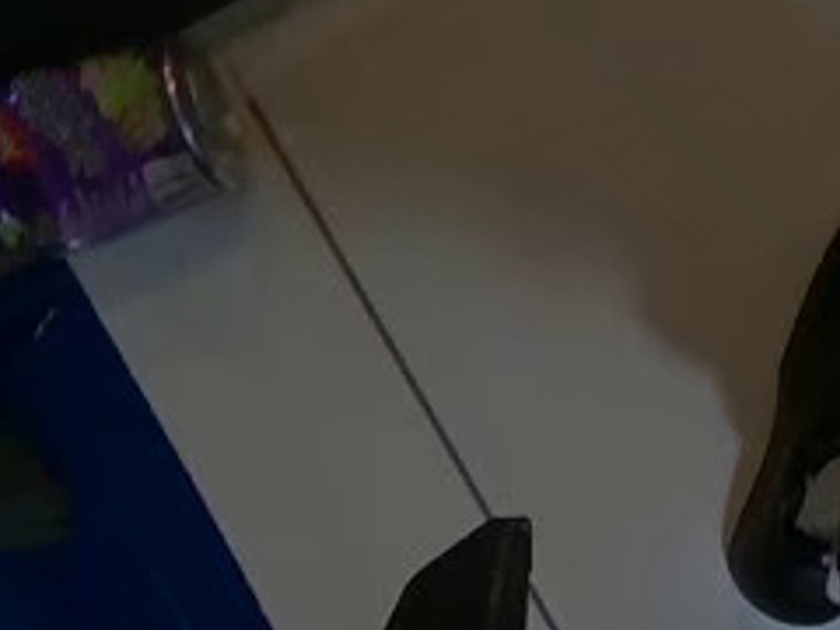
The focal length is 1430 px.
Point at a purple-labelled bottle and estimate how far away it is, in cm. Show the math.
Pixel: (78, 155)
Opposite edges: (69, 66), (111, 240)
Size in pixels = √((111 − 69)² + (240 − 66)²) = 179 px
True size ≈ 6.5 cm
Distance from the camera = focal length × true size / size in pixels = 1430 × 6.5 / 179 = 51.9 cm
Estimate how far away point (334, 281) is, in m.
0.604
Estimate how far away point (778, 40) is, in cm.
59.1
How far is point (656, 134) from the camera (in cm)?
59.9
